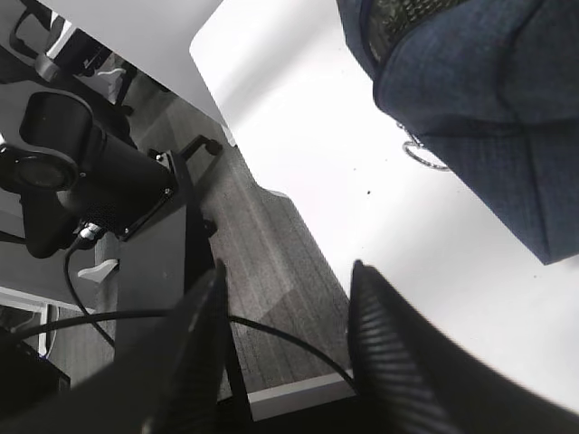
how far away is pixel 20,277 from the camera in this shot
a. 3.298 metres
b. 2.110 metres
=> b
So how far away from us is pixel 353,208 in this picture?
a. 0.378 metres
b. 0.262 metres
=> a
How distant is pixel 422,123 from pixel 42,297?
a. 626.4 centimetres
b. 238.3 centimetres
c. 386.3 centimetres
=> b
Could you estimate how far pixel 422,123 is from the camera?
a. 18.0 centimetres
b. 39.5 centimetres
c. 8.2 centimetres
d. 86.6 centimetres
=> a
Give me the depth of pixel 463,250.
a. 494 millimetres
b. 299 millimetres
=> b
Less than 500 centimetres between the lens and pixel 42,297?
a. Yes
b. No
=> a
